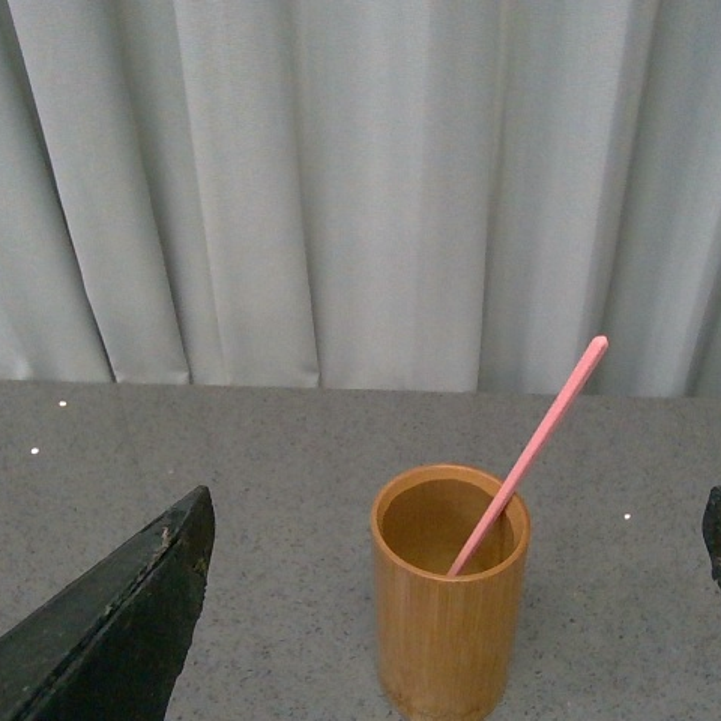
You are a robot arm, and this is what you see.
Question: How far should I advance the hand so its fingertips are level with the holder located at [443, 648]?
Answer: It's 114 millimetres.

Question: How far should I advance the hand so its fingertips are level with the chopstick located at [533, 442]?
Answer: It's 170 millimetres.

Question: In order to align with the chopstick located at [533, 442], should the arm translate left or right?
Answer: My answer: right.

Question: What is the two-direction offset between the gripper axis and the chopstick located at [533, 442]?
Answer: You'd move 60 millimetres right and 116 millimetres down.

